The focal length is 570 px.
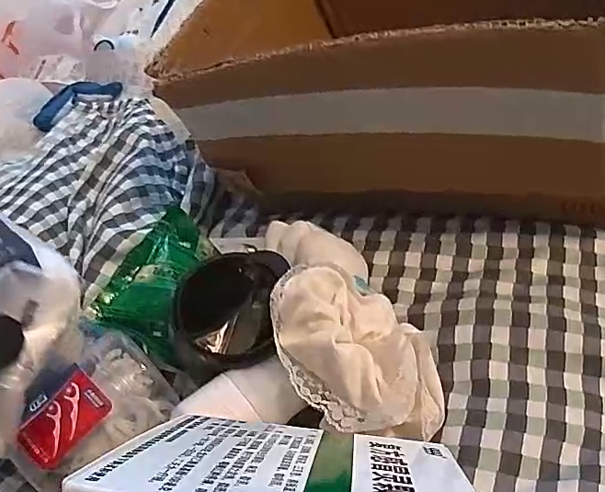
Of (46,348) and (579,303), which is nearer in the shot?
(46,348)

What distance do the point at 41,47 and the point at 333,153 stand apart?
663 millimetres

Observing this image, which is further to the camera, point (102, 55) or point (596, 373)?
point (102, 55)

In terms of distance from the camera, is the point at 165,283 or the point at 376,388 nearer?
the point at 376,388

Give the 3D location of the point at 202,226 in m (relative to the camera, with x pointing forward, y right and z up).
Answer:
(0.412, -0.072, 0.015)

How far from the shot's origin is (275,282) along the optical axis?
27.9 cm

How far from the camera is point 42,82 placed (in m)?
0.737

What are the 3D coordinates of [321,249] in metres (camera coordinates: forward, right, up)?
(0.298, 0.010, -0.002)

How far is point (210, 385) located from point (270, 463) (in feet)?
0.503

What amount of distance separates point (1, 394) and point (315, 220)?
23.8 cm

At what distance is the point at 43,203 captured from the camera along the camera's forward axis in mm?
434

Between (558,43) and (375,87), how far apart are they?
9.2 centimetres

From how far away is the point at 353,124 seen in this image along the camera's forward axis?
29.8 cm

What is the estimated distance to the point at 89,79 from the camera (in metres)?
0.709

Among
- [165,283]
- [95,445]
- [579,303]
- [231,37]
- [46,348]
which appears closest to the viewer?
[46,348]

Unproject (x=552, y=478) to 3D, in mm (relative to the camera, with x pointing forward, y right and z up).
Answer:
(200, 103, -88)

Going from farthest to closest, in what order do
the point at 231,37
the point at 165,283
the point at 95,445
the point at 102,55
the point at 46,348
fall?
the point at 102,55
the point at 231,37
the point at 165,283
the point at 95,445
the point at 46,348

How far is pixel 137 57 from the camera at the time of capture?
614mm

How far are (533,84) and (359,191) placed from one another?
138mm

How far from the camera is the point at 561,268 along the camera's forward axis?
288 millimetres

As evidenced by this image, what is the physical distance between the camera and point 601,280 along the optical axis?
27.5 centimetres

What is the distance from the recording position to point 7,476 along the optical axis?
0.248m

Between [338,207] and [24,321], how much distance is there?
8.68 inches
